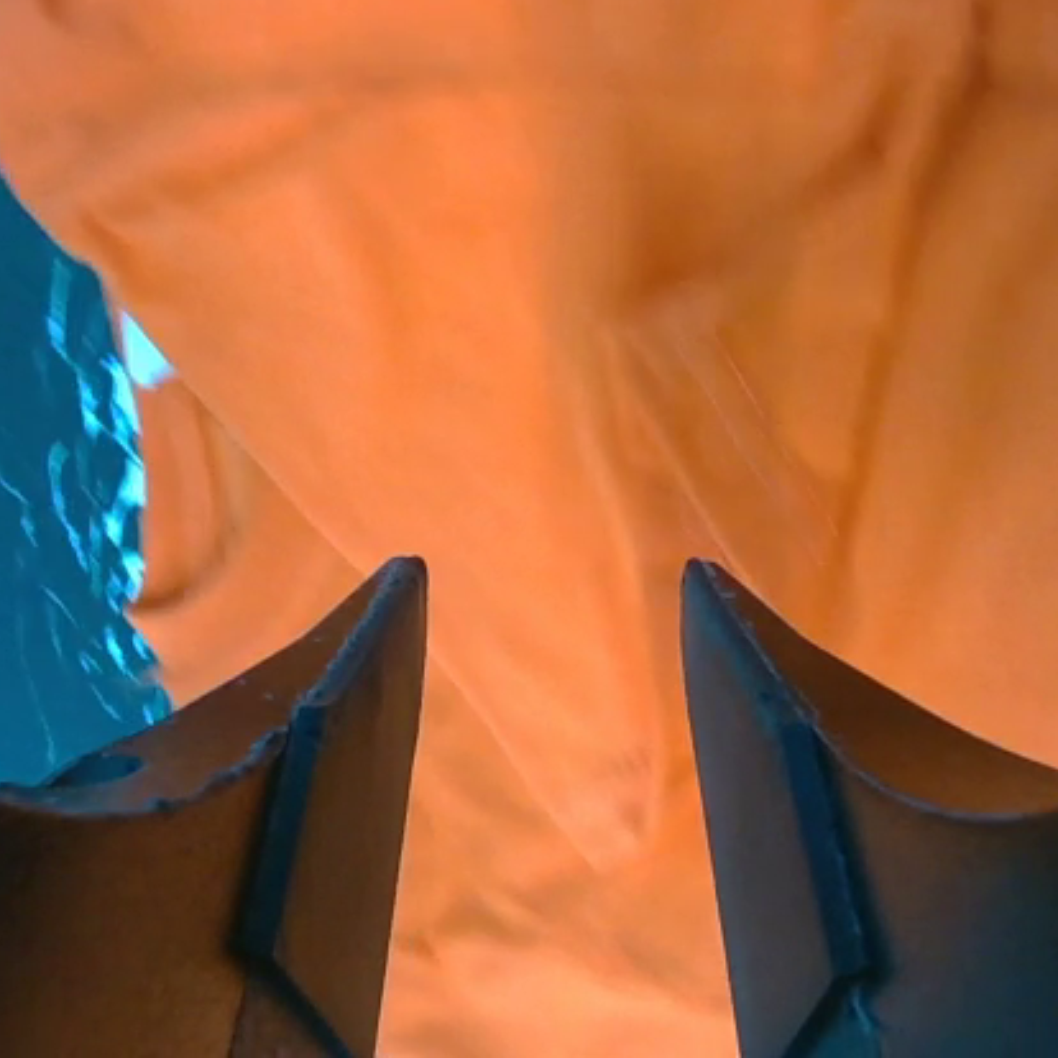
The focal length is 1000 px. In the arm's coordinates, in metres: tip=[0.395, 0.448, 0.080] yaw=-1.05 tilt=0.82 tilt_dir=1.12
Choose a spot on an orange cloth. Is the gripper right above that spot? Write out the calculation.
Orange cloth: at (854, 215)
Where the gripper would land: (713, 492)
Offset right in the image ≈ 0.026 m
Offset up in the image ≈ 0.053 m
Image right, in the arm's axes = (cos(yaw), sin(yaw)) = (cos(-1.05), sin(-1.05)) = (0.498, -0.867)
Image up, in the arm's axes = (-sin(yaw), cos(yaw)) = (0.867, 0.498)
Move = offset right × image right + offset up × image up = 0.026 × (0.498, -0.867) + 0.053 × (0.867, 0.498) = (0.059, 0.004) m
New position = tip + move = (0.395, 0.448) + (0.059, 0.004) = (0.454, 0.452) m
Length of the move = √(0.059² + 0.004²) = 0.059 m
Lined up (within 0.02 m)? 0.059 ≥ 0.02, so no
